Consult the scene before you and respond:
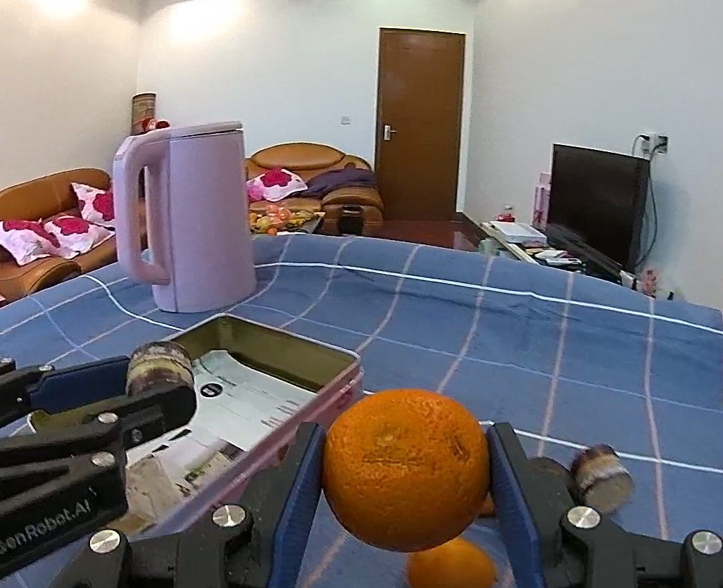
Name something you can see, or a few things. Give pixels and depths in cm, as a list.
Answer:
- dimpled large orange (406, 488): 9.2 cm

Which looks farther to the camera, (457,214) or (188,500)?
(457,214)

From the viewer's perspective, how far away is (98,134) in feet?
10.77

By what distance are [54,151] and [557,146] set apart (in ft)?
11.63

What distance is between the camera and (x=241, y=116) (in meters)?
4.01

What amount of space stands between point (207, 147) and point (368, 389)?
1.013 ft

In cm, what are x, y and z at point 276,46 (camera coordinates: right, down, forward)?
(-90.1, -248.4, 379.4)

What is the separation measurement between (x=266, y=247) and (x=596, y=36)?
82.34 inches

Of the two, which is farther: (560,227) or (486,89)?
(486,89)

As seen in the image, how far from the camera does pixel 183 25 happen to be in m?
3.64

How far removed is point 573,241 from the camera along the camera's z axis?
181.0 centimetres

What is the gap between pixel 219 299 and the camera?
497mm

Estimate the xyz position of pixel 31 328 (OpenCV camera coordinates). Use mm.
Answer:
(-387, 32, 394)

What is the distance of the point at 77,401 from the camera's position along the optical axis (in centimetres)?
16.2

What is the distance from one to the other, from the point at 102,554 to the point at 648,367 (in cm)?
41.9

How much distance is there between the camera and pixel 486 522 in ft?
0.69

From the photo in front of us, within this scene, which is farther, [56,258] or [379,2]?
[379,2]

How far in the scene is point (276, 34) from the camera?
3754 mm
